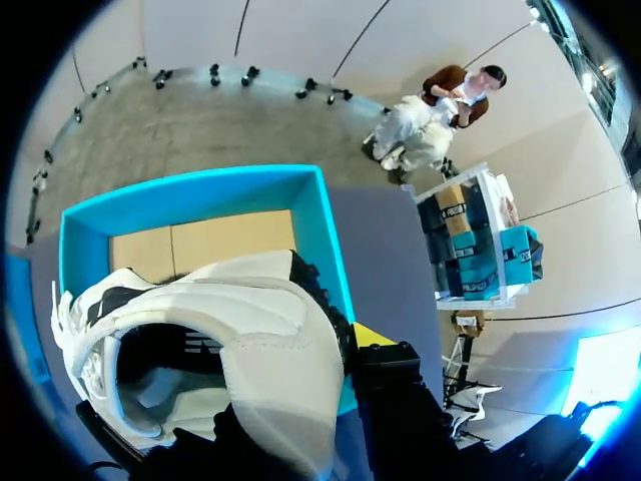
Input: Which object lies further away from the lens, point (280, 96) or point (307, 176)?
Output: Point (280, 96) is the more distant one.
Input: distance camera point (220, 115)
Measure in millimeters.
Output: That's 1090 millimeters.
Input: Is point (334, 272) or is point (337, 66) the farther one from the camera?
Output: Point (337, 66) is the farther one.
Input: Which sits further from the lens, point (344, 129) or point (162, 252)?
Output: Point (344, 129) is the more distant one.
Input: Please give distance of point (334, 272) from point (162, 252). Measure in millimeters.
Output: The distance is about 273 millimeters.
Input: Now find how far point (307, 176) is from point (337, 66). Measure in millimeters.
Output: Somewhere around 1648 millimeters.
